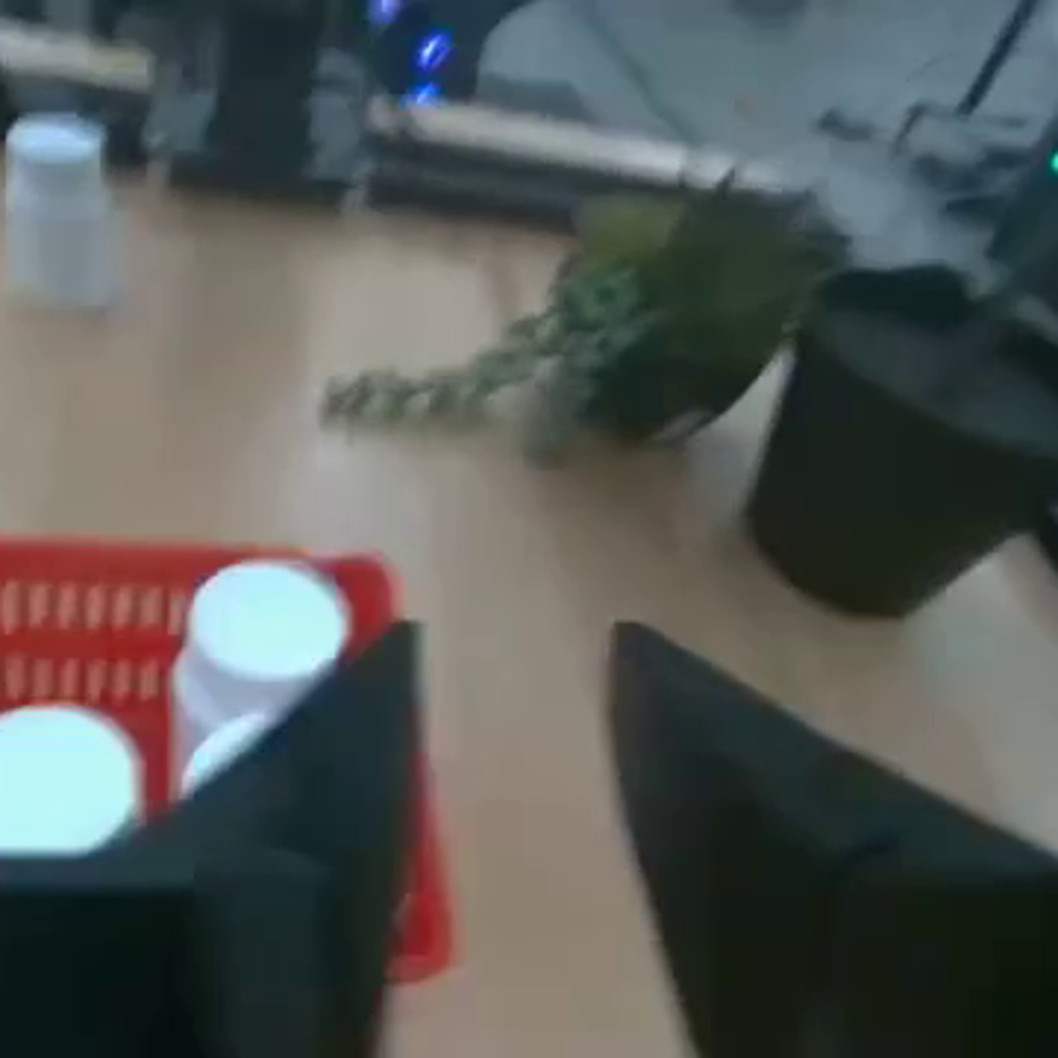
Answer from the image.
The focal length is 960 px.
Next: overall length of the bottle at pixel (60, 210). (in metres) Format: JSON
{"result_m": 0.078}
Can you estimate how wide the dark pot at pixel (936, 442) actually is? (in metres) Format: JSON
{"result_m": 0.095}
Please compute the straight-line distance between the bottle at pixel (60, 210) and the dark pot at pixel (936, 442). (in metres) Format: JSON
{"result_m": 0.338}
Can you tell whether the bottle at pixel (60, 210) is broader than 0.03 m? Format: JSON
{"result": true}
